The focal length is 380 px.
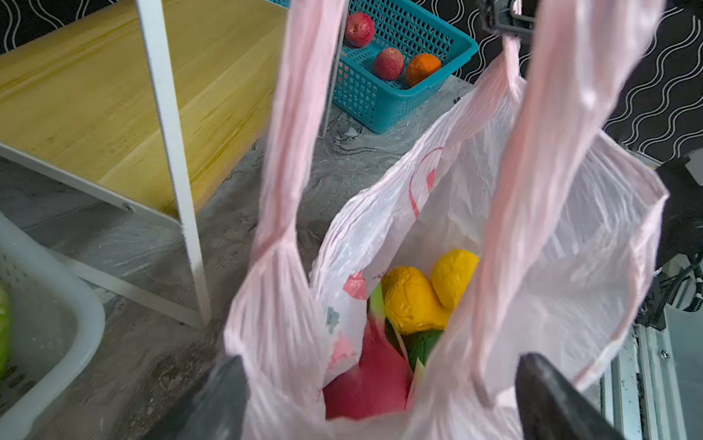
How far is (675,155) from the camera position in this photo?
673 mm

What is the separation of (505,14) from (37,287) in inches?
13.47

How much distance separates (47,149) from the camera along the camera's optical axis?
260mm

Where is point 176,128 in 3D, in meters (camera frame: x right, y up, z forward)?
(-0.087, 0.044, 0.194)

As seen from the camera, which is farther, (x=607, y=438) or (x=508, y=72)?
(x=508, y=72)

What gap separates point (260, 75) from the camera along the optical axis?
13.74 inches

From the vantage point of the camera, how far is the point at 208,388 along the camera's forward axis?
8.8 centimetres

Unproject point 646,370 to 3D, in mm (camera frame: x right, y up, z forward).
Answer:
(342, -161, 437)

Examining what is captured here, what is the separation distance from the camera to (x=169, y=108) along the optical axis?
183 millimetres

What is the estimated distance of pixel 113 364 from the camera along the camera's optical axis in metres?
0.354

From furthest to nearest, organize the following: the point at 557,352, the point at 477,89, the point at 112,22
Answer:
the point at 112,22
the point at 477,89
the point at 557,352

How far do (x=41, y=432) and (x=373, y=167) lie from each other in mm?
402

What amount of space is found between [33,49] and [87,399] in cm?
26.2

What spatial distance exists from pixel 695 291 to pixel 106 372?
2.310ft

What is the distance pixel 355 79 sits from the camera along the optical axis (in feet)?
1.693

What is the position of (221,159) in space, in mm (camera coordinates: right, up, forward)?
(-95, 44, 286)

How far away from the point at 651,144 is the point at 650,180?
0.680m

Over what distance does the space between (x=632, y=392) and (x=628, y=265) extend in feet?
1.098

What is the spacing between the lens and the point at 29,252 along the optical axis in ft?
0.928

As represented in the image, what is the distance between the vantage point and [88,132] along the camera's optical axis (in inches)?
10.80

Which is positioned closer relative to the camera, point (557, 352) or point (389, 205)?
point (557, 352)

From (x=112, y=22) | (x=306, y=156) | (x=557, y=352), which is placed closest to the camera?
(x=306, y=156)

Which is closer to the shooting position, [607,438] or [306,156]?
[607,438]
